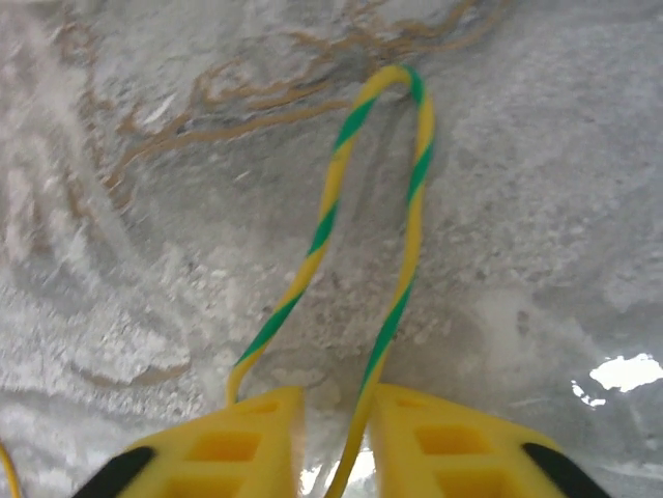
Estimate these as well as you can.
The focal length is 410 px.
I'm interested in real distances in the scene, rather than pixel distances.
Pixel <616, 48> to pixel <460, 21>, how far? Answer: 0.028 metres
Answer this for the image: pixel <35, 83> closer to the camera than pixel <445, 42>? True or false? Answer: False
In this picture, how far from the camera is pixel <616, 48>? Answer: 0.072 metres
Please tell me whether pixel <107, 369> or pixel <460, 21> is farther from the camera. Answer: Pixel <107, 369>
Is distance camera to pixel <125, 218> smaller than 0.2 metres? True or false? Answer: True
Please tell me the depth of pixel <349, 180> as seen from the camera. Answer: 0.087 metres
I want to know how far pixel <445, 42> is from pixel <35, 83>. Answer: 0.102 metres
